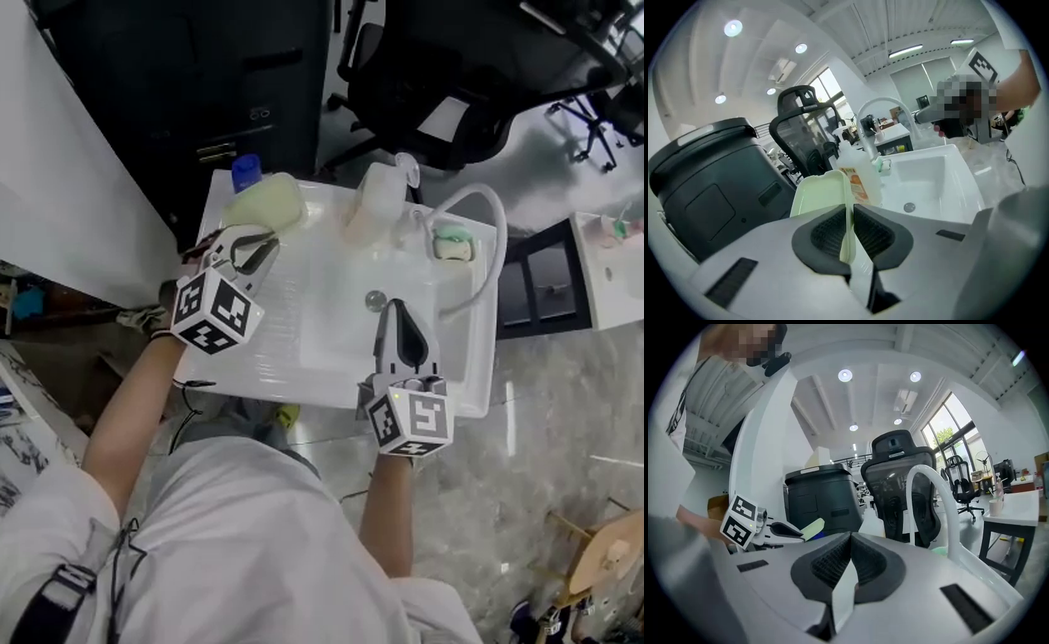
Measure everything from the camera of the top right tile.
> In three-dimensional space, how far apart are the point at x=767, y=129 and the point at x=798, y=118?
~20.3 ft.
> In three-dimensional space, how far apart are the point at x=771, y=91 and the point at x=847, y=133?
~18.7 ft.
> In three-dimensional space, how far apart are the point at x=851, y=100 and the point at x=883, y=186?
~16.4 ft.
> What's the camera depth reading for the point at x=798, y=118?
~1.7 ft.
